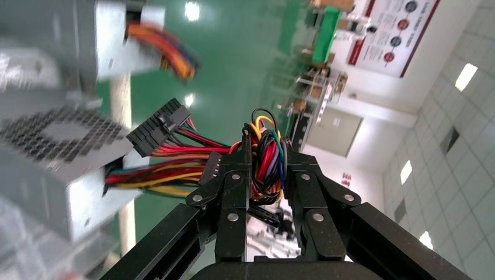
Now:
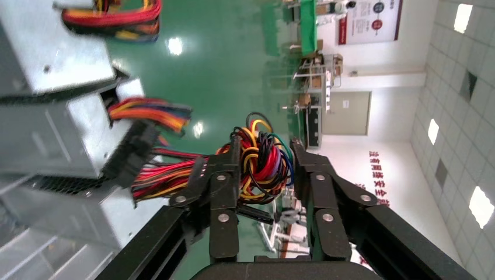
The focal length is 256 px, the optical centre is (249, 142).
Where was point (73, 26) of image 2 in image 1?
out of view
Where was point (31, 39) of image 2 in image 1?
out of view
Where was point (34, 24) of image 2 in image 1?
out of view
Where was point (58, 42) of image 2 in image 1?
out of view
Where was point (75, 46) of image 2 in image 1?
out of view
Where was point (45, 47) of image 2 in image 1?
out of view
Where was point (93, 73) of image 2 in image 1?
out of view
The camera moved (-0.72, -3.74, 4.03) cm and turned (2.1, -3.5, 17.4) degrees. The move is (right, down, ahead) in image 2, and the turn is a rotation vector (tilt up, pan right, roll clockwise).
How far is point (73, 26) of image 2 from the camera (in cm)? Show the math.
In image 1: out of view, so can't triangulate
Estimated depth ≈ 16.7 cm
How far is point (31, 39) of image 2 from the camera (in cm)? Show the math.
In image 1: out of view, so can't triangulate
Estimated depth ≈ 14.9 cm
